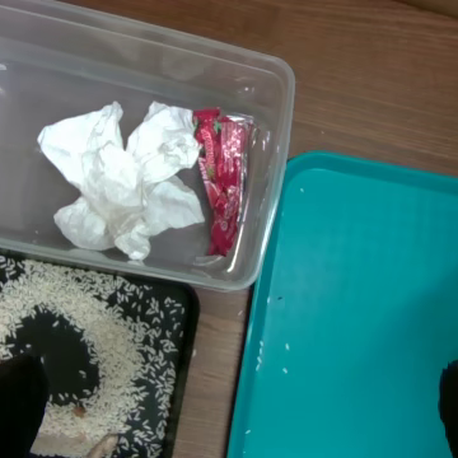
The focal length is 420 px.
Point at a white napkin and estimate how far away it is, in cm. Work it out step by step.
Location: (138, 202)
Opposite edges: (110, 105), (142, 259)
Size in the image = sqrt((142 - 110)^2 + (259 - 105)^2) = 157 px
Physical size ≈ 14.7 cm
Distance from the camera = focal length * physical size / size in the image = 420 * 14.7 / 157 = 39.3 cm
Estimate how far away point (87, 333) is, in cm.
38.1
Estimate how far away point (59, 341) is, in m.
0.378
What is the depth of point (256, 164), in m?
0.391
